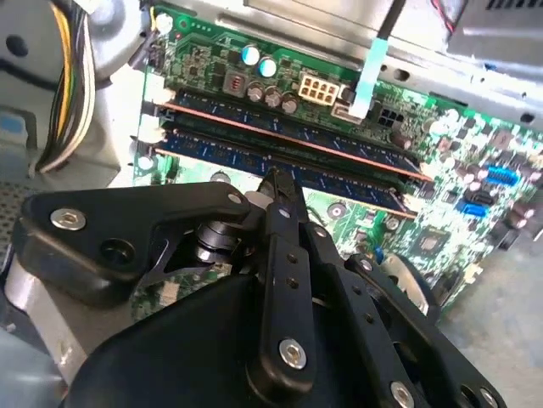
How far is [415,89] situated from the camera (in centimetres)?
18.7

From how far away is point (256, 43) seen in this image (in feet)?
0.540

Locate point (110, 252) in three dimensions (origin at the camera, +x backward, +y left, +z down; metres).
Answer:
(-0.069, 0.033, 0.010)

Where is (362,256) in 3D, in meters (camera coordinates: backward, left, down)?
(-0.120, -0.033, 0.019)

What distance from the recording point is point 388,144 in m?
0.193

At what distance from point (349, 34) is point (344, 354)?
0.538 ft

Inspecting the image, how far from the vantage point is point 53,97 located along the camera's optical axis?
17.1cm

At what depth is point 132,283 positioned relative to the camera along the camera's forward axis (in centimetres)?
6.7

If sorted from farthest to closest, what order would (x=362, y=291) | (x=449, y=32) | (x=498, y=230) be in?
(x=498, y=230)
(x=449, y=32)
(x=362, y=291)

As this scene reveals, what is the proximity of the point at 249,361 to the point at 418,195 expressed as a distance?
7.06 inches

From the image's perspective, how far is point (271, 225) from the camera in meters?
0.106

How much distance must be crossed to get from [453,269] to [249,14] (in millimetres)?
215

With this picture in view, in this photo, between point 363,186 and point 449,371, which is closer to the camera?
point 449,371

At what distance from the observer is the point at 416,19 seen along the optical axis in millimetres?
177

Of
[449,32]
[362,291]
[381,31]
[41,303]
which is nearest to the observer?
[41,303]

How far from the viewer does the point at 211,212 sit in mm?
98

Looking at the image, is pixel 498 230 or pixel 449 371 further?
pixel 498 230

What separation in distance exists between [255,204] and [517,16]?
0.132 metres

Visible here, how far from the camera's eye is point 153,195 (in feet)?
0.296

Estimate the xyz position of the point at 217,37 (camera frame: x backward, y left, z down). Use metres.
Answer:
(-0.163, 0.026, -0.081)

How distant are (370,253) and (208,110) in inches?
5.42

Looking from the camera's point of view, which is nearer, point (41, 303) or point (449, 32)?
point (41, 303)

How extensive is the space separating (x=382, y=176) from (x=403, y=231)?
0.050 meters
